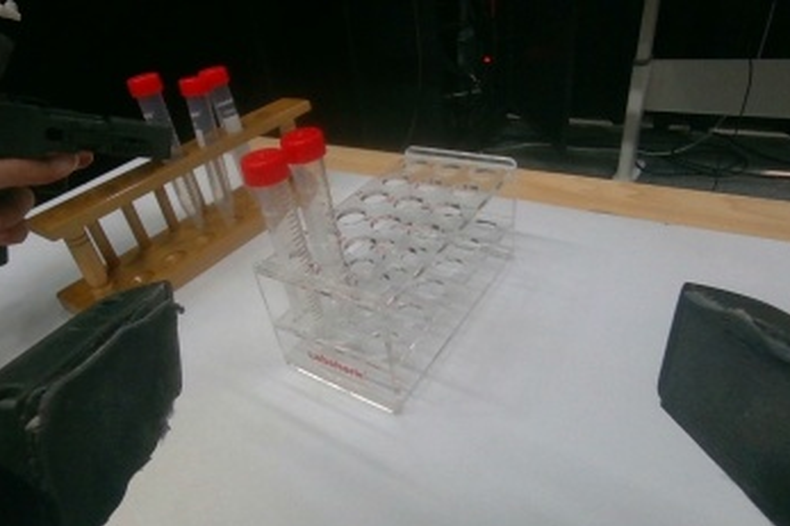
Tapping the wooden tube rack at (176, 253) on its right edge sends it which way, toward the centre or away from the centre of the image?
Away from the centre.
Which way should the wooden tube rack at (176, 253) slide to get closer to the centre of the photo, left or right?
Right.
